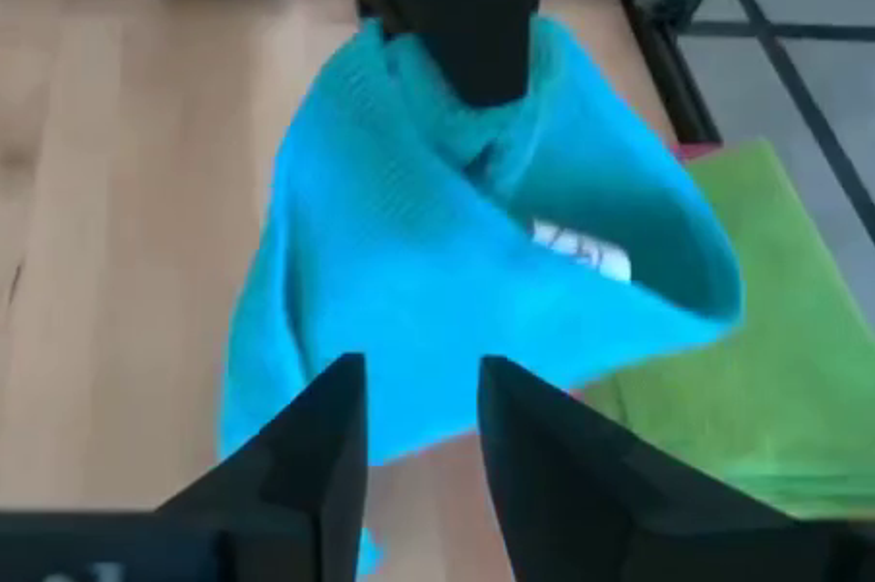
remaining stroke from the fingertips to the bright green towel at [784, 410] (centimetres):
18.1
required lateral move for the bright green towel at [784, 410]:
right
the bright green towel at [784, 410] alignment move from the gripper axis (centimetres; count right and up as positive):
21.2, -11.5
